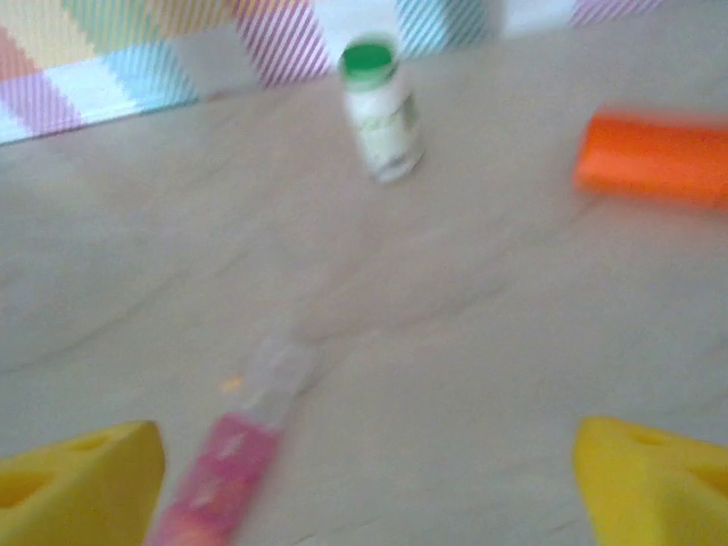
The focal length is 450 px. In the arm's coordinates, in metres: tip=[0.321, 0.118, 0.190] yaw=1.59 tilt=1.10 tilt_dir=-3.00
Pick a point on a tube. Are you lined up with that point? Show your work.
Tube: at (222, 478)
Spot straight below the gripper: (447, 535)
Gap right in the image ~ -0.126 m
Gap up in the image ~ 0.030 m
Image right, in the arm's axes = (cos(yaw), sin(yaw)) = (cos(1.59), sin(1.59)) = (-0.019, 1.000)
Image up, in the arm's axes = (-sin(yaw), cos(yaw)) = (-1.000, -0.019)
Move = gap right * image right + gap up * image up = -0.126 * (-0.019, 1.000) + 0.030 * (-1.000, -0.019) = (-0.028, -0.127) m
Target = tip + move = (0.321, 0.118) + (-0.028, -0.127) = (0.293, -0.009) m
Distance to move = sqrt((-0.028)**2 + (-0.127)**2) = 0.130 m
Lined up (within 0.02 m)? 0.130 >= 0.02, so no
